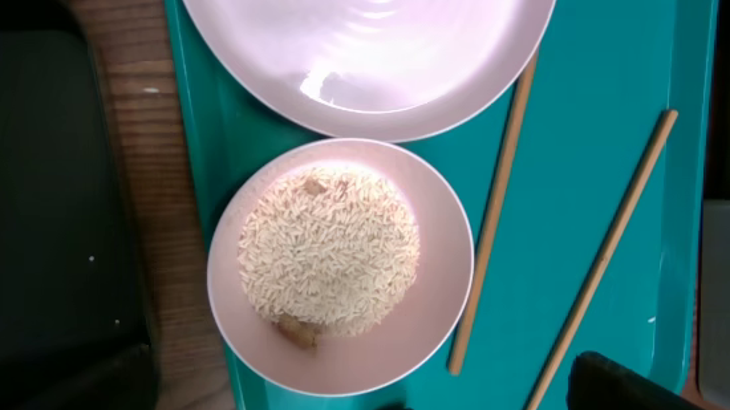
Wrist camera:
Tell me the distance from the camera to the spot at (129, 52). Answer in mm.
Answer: 198 mm
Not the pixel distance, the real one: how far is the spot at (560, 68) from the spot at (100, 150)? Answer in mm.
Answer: 247 mm
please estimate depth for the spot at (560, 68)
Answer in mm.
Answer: 250 mm
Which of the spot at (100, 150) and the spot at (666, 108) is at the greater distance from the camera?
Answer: the spot at (666, 108)
